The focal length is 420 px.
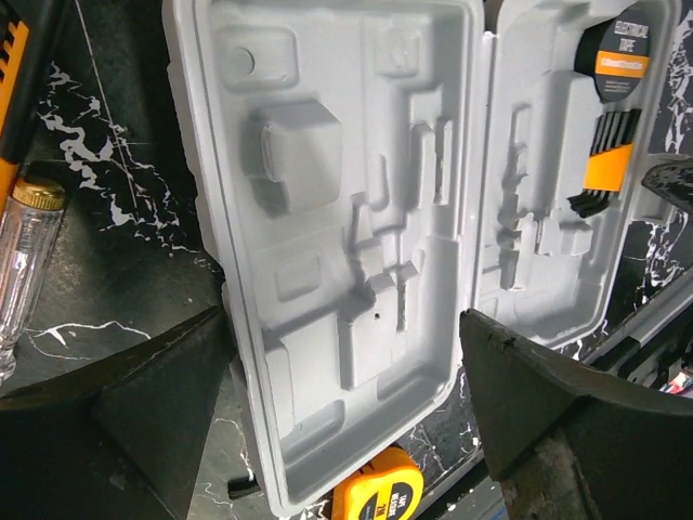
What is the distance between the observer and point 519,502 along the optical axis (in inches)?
3.87

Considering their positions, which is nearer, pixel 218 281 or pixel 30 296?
pixel 30 296

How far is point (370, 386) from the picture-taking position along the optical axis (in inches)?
8.11

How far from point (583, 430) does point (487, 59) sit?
15.5cm

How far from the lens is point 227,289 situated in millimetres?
127

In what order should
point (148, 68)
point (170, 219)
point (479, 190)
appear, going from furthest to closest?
point (479, 190)
point (170, 219)
point (148, 68)

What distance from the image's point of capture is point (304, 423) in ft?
0.608

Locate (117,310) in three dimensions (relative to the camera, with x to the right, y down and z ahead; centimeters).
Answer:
(-9.1, 1.8, 16.5)

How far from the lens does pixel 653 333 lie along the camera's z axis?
0.382 m

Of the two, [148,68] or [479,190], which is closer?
[148,68]

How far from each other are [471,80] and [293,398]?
5.84 inches

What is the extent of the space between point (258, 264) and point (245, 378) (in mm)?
40

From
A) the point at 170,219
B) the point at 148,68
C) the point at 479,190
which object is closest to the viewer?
the point at 148,68

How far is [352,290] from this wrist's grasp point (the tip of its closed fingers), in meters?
0.035

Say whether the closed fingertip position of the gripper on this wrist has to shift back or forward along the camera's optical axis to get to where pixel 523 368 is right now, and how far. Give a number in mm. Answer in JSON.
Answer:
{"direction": "back", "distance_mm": 53}

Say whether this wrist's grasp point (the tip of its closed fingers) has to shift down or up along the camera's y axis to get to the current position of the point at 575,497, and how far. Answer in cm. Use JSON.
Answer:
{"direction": "down", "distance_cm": 2.3}

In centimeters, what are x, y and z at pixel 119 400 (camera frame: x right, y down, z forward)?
(-4.3, 2.6, 7.8)

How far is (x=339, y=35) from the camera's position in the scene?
14.7 centimetres

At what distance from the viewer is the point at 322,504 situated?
26.5cm

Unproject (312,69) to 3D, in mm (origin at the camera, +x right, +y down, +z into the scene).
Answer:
(-12, -67, 145)

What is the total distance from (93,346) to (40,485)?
0.118 meters

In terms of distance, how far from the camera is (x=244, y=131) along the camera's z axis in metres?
0.136

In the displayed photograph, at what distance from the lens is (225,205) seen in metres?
0.116

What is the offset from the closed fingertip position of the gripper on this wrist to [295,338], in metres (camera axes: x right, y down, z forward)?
(-0.019, 0.011, 0.020)

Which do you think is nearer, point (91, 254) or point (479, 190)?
point (91, 254)

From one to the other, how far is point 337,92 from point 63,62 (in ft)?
0.288

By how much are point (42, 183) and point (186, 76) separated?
0.067m
